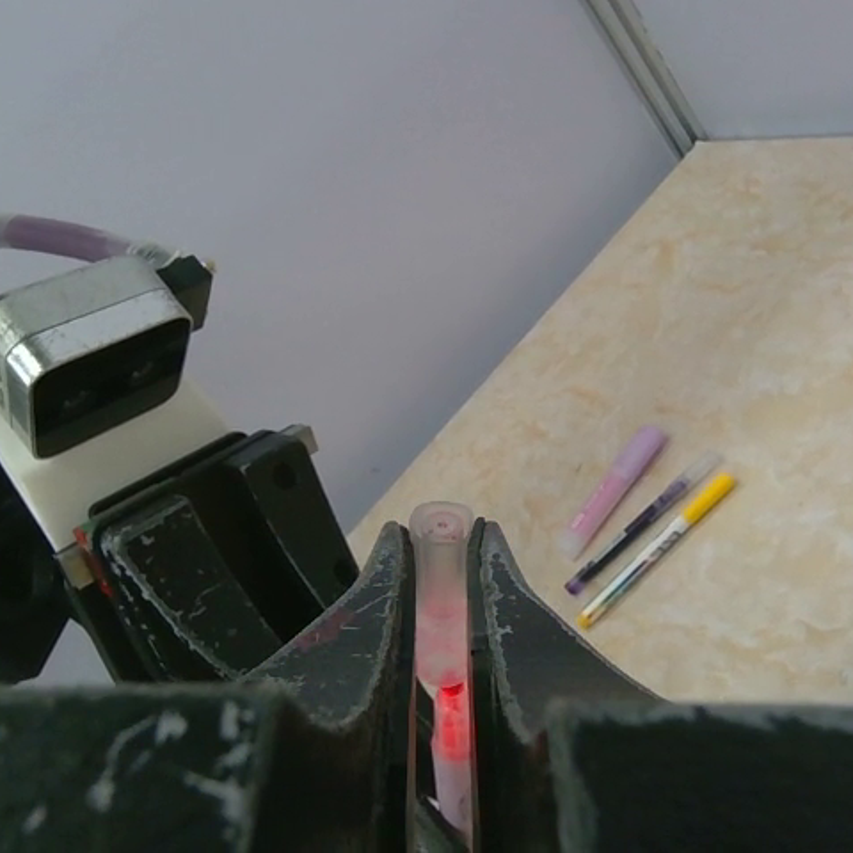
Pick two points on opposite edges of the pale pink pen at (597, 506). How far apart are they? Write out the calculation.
True size ~ 11.7 cm
Endpoints: (562, 552), (658, 428)
Size in pixels = sqrt((658 - 562)**2 + (552 - 428)**2) = 157 px
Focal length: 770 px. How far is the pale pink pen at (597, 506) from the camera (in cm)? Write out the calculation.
Distance from the camera = focal length * true size / size in pixels = 770 * 11.7 / 157 = 57.4 cm
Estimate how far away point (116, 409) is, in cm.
19.4
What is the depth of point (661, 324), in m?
0.68
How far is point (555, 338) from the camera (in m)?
0.78
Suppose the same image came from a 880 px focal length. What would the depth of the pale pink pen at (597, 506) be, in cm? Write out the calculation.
Distance from the camera = focal length * true size / size in pixels = 880 * 11.7 / 157 = 65.6 cm
